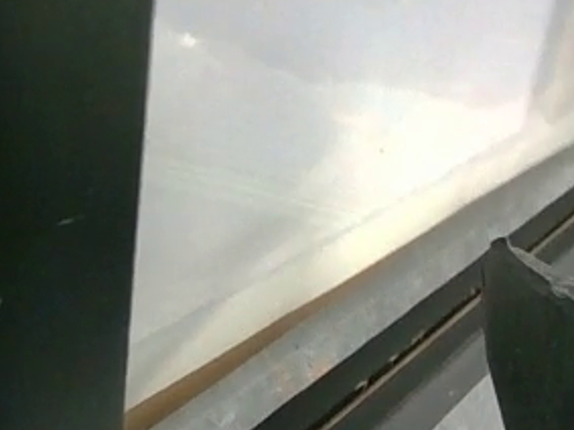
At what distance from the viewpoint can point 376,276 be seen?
275 millimetres

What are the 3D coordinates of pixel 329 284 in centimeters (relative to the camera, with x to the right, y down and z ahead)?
(1.2, 2.0, 25.5)

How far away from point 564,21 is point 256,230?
173 millimetres

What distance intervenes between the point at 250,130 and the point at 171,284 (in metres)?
0.038

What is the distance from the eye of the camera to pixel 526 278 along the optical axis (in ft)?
0.427

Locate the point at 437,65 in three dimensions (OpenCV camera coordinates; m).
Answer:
(0.044, -0.044, 0.260)

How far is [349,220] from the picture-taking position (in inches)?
9.95

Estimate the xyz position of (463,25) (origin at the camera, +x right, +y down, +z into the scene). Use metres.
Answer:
(0.053, -0.057, 0.264)

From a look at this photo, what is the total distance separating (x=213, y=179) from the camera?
192 mm

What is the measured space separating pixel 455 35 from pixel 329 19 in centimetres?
7.1

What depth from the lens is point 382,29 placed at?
0.742 ft

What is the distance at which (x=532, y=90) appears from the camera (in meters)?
0.327

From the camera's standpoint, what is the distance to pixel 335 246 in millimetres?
252

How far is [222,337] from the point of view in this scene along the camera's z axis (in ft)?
0.711

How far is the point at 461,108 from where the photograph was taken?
0.286m
